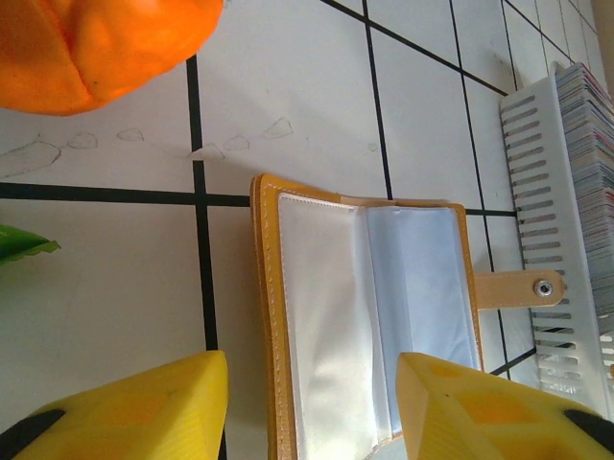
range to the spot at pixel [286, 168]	15 centimetres
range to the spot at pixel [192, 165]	12 centimetres
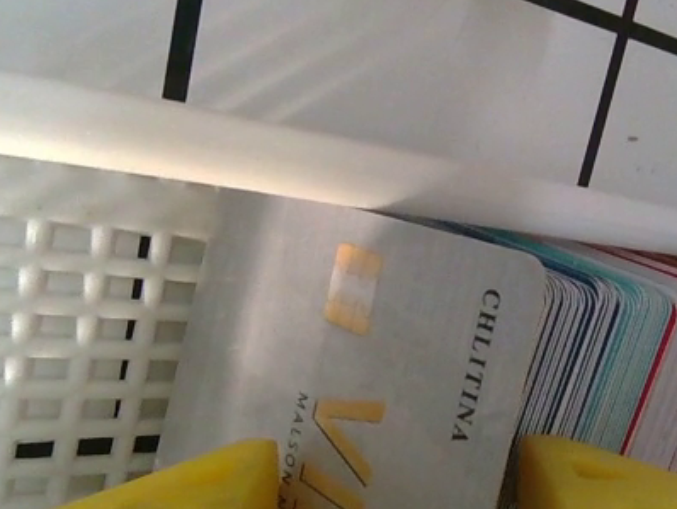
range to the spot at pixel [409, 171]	9 centimetres
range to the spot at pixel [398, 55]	13 centimetres
